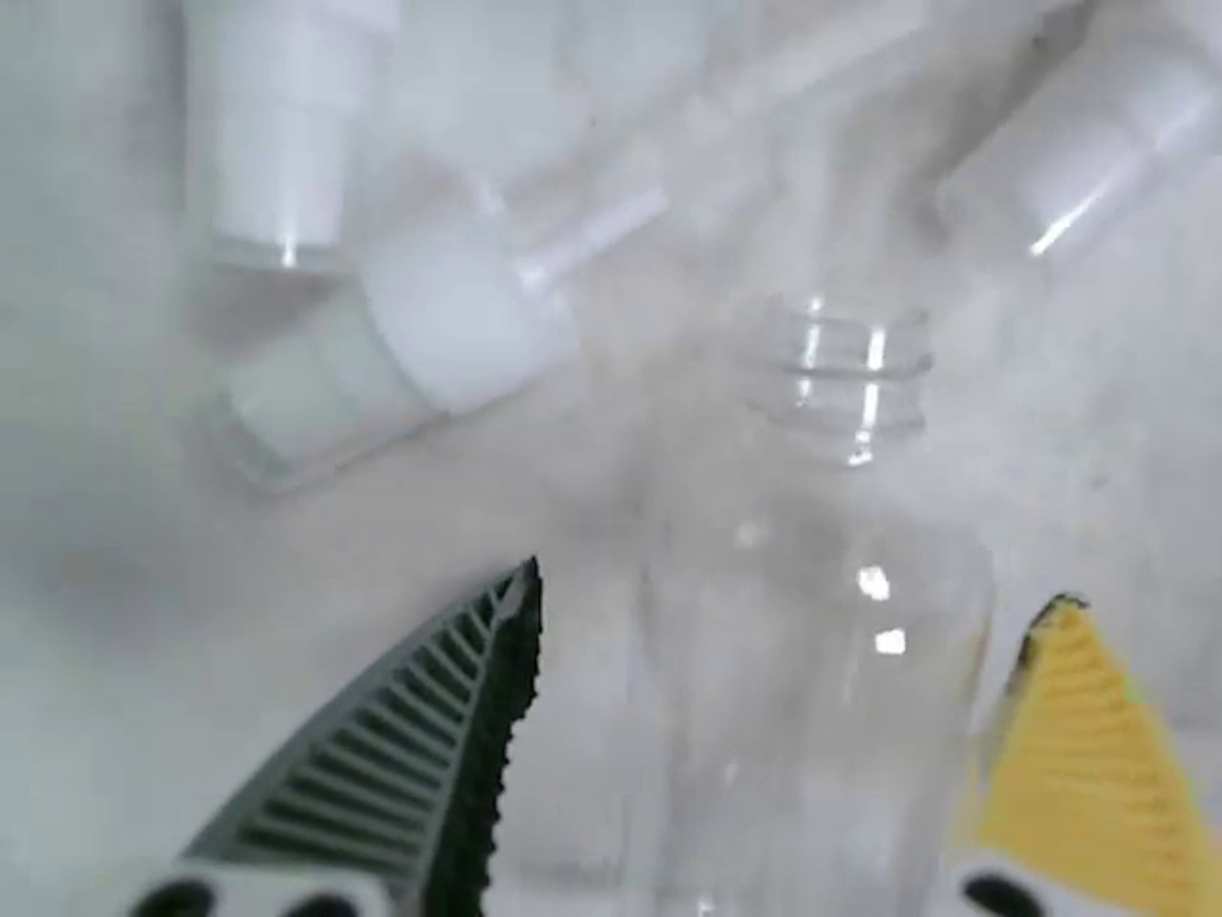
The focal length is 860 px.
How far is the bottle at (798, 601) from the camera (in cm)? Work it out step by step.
Real size ≈ 5.3 cm
Endpoints: (644, 595), (988, 609)
Size in the image = √((988 - 644)² + (609 - 595)²) = 344 px
Distance = focal length · real size / size in the image = 860 · 5.3 / 344 = 13.2 cm
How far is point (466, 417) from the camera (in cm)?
12.2
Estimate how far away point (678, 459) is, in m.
0.125
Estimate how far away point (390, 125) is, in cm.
10.9
